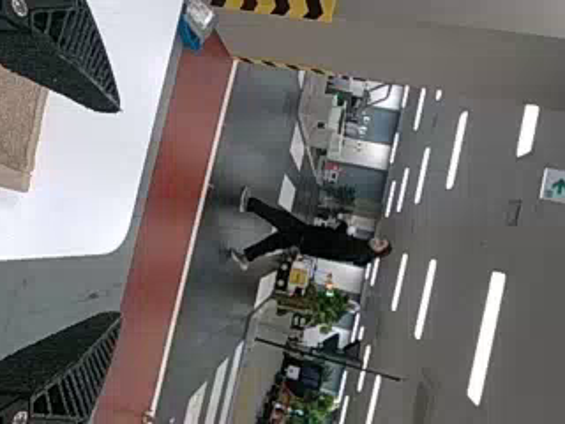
For the log: distance between point column 260, row 53 and point column 196, row 361 in m? Return JSON. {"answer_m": 2.98}
Which has the larger depth value, point column 288, row 193 or point column 191, row 151? Return JSON. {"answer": "point column 288, row 193"}
Where along the depth axis is point column 196, row 361, counting from the camera in m? Return JSON. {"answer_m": 3.89}
What's the depth of point column 260, row 53 in this frame in m? Return JSON. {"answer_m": 2.72}
I'm trying to tell which is farther from the camera, point column 143, row 29 or point column 334, row 168. Return JSON. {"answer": "point column 334, row 168"}
